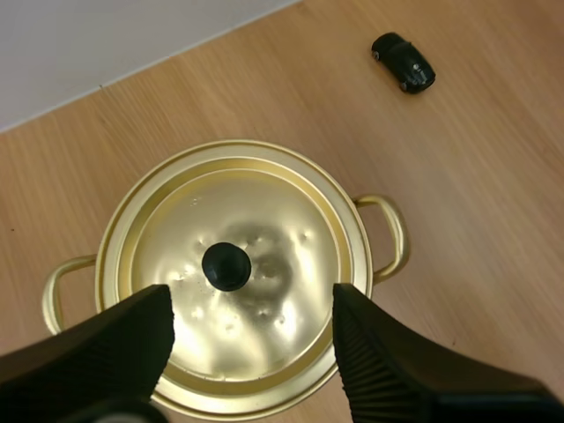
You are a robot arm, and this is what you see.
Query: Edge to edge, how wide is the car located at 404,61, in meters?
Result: 0.030m
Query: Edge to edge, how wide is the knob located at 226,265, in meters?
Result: 0.028m
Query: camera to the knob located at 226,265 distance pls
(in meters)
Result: 0.183m
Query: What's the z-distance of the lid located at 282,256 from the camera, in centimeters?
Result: 21.1cm
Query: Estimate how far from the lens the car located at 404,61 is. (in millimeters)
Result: 307mm
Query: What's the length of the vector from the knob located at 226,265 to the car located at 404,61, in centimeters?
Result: 24.7cm
